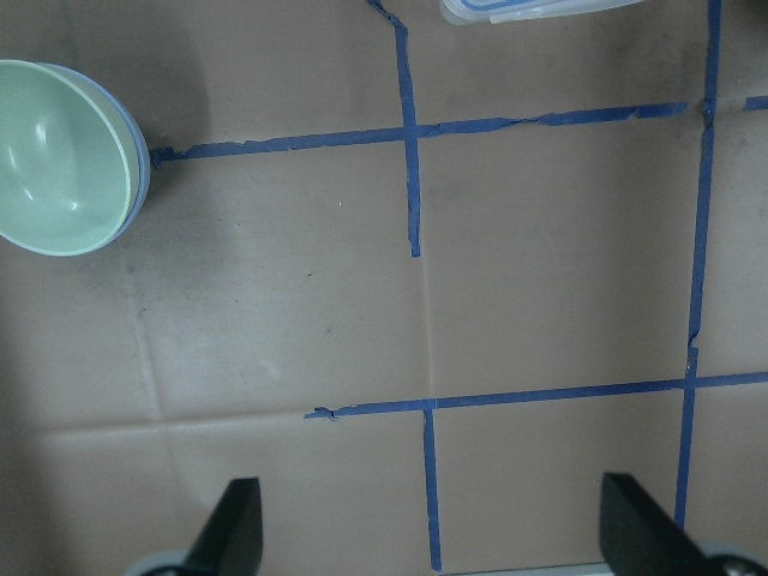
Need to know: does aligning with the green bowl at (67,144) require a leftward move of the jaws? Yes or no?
yes

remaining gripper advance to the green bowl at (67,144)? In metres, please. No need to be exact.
about 0.29 m

